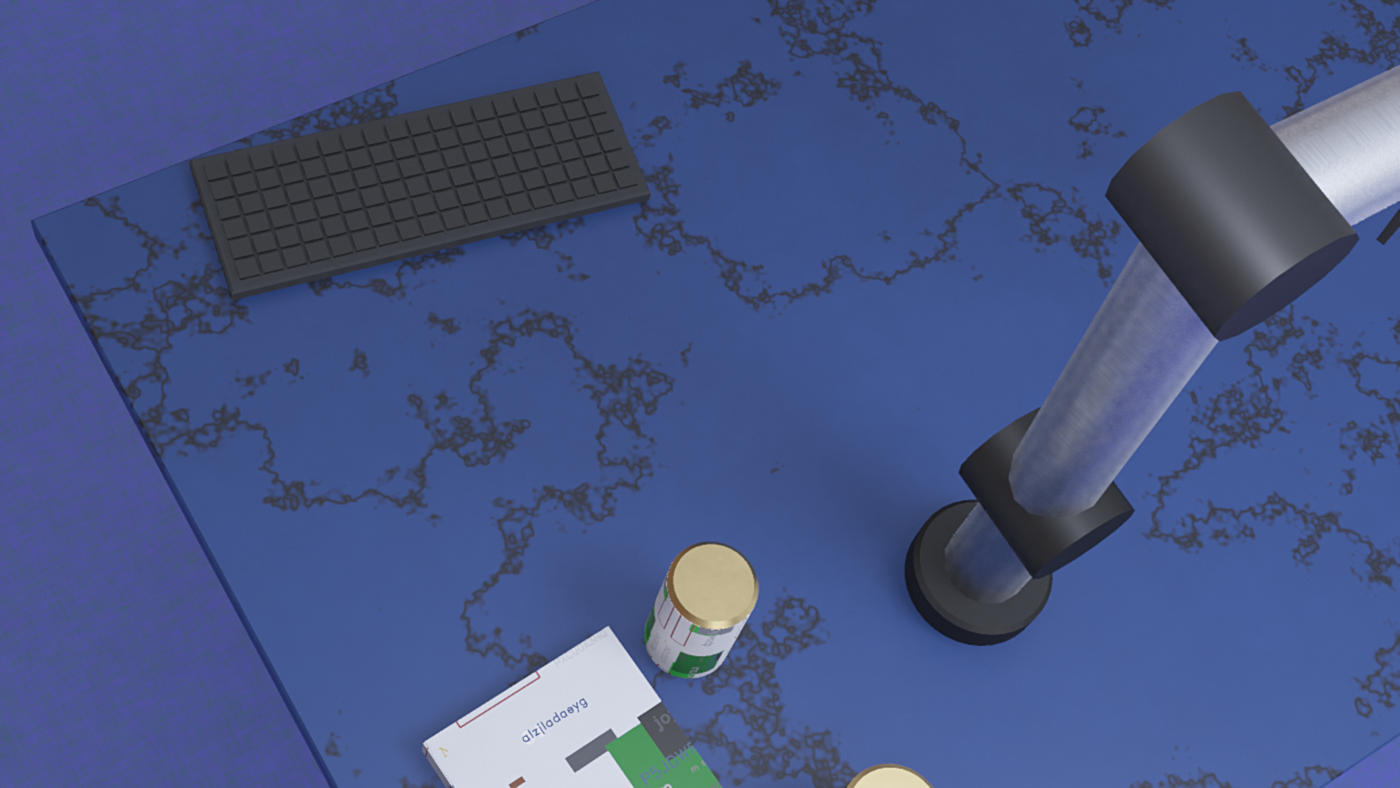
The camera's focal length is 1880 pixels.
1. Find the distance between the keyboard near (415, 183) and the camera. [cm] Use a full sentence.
The keyboard near (415, 183) is at a depth of 155 cm.
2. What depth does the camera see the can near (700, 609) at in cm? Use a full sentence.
The can near (700, 609) is at a depth of 132 cm.
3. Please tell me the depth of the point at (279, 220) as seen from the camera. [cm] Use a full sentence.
From the viewpoint of this photo, the point at (279, 220) is 152 cm away.
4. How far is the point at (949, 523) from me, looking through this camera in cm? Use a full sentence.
From where the picture was taken, the point at (949, 523) is about 148 cm away.
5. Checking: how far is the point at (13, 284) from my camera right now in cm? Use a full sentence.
The point at (13, 284) is at a depth of 223 cm.
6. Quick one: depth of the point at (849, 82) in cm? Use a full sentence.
The distance between the lens and the point at (849, 82) is 170 cm.
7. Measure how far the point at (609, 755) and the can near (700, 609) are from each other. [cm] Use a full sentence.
The distance separating the point at (609, 755) and the can near (700, 609) is roughly 14 cm.
